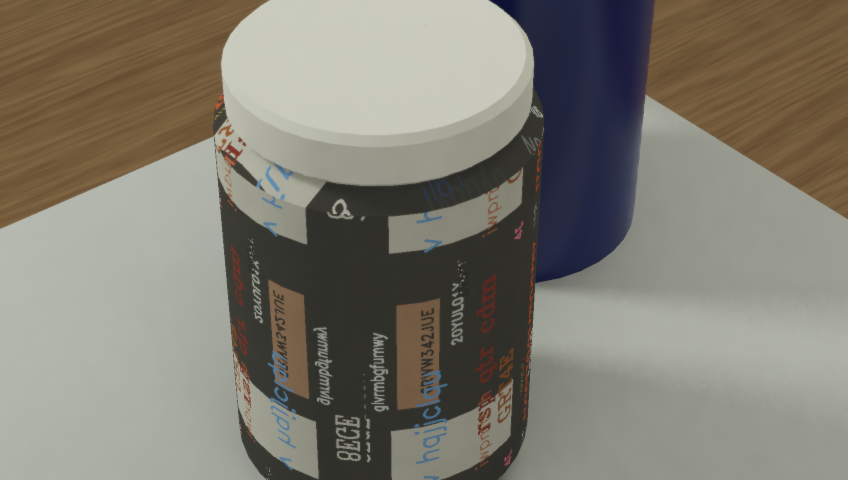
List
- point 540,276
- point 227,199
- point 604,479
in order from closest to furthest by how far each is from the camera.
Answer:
point 227,199 < point 604,479 < point 540,276

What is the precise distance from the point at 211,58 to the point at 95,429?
1400 millimetres

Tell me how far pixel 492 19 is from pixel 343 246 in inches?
2.89

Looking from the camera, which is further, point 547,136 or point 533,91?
point 547,136

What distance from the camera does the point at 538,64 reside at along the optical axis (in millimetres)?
518

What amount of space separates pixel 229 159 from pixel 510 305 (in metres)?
0.08

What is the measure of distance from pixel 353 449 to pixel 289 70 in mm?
105

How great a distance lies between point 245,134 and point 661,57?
1.51 meters

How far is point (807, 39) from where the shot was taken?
192.3cm

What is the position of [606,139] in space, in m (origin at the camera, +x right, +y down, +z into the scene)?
(0.057, -0.032, 0.548)

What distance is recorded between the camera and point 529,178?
0.44 metres

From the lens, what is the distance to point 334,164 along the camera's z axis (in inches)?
16.20

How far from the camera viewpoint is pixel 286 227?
425 mm

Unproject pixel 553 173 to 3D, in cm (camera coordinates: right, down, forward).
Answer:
(4.0, -2.1, 54.5)

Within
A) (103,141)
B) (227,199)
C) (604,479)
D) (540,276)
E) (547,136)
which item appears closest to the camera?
(227,199)

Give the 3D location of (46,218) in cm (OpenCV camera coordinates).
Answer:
(-12.9, -0.7, 59.7)

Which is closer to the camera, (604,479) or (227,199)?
(227,199)

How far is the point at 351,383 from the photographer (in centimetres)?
45.1

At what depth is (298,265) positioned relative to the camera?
431 mm

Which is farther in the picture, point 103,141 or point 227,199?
point 103,141

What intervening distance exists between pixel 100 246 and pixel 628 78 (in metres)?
0.18

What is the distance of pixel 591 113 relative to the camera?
0.54 metres

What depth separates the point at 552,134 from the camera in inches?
21.07
